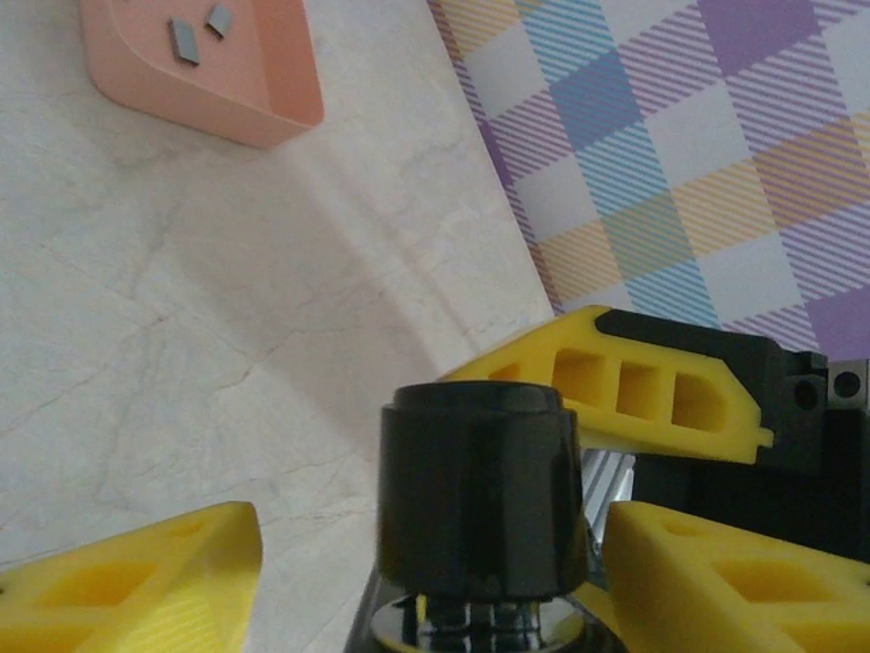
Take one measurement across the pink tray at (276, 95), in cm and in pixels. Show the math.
Physical span: about 13.4 cm
Edges: (90, 74), (316, 74)
Span in the image = 316 - 90 = 226 px
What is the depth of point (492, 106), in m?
0.704
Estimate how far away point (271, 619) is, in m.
0.268
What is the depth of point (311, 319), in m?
0.345
